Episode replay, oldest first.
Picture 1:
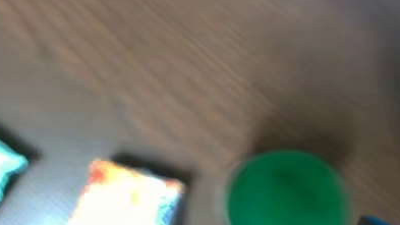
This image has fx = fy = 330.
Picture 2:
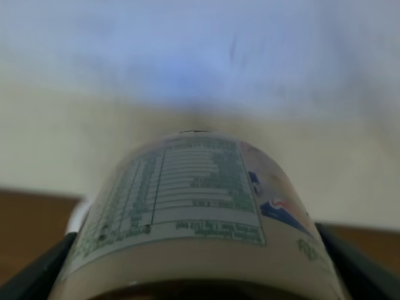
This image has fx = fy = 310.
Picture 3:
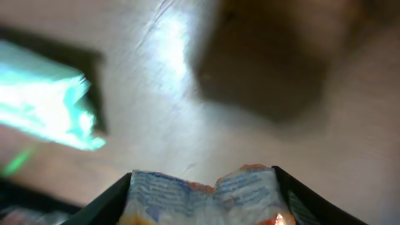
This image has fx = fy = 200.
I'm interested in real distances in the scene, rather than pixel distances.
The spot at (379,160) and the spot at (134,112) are 17 cm apart.
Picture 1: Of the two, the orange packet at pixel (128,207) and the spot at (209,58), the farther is the spot at (209,58).
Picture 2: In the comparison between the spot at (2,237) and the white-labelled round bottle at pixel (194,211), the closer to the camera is the white-labelled round bottle at pixel (194,211).
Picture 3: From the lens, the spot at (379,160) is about 13 cm away.
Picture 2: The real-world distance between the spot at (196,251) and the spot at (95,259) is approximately 2 cm.
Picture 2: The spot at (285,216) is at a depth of 8 cm.
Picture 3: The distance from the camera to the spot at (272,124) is 13 cm.
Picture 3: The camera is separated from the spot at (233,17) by 9 cm.
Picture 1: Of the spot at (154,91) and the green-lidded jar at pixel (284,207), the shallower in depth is the green-lidded jar at pixel (284,207).
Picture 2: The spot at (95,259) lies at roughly 7 cm from the camera.
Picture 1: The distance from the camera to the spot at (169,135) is 27 cm.
